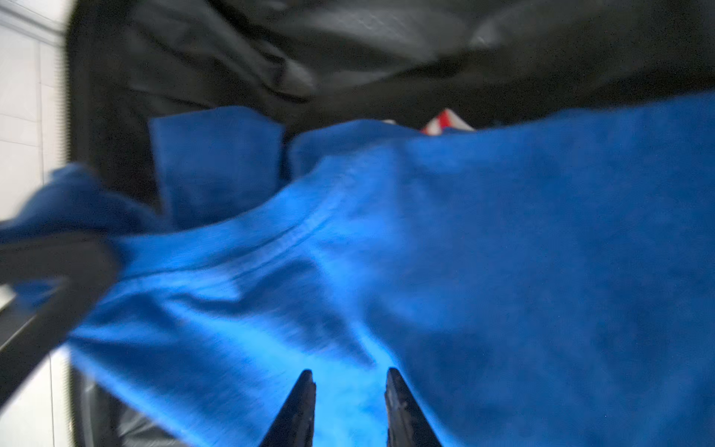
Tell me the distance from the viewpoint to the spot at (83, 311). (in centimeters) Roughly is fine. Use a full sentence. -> The distance between the lens and the spot at (83, 311) is 8 cm.
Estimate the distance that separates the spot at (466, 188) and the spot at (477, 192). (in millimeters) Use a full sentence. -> The distance of the spot at (466, 188) from the spot at (477, 192) is about 4 mm.
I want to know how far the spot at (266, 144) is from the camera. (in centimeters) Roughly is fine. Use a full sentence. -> In camera coordinates, the spot at (266, 144) has a depth of 15 cm.
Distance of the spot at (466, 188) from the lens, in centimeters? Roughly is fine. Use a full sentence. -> The depth of the spot at (466, 188) is 9 cm.
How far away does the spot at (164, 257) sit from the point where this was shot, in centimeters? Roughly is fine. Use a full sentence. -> The distance between the lens and the spot at (164, 257) is 10 cm.
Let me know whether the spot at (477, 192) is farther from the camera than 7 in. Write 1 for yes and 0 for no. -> 0
